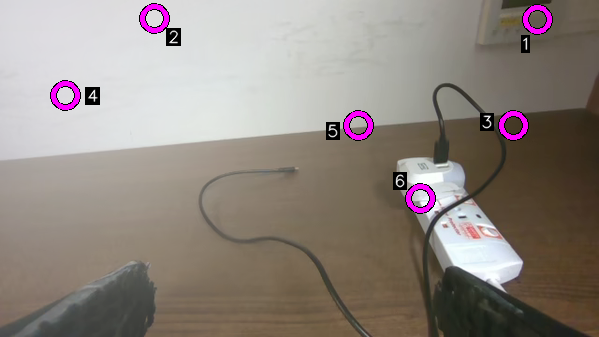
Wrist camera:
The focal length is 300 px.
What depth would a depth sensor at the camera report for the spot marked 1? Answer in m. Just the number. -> 0.519
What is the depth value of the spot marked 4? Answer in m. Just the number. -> 0.588
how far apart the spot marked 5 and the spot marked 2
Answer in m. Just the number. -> 0.423
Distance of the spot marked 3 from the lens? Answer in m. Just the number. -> 0.561
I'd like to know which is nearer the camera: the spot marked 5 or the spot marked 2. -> spot marked 2
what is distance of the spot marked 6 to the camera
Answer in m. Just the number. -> 0.349
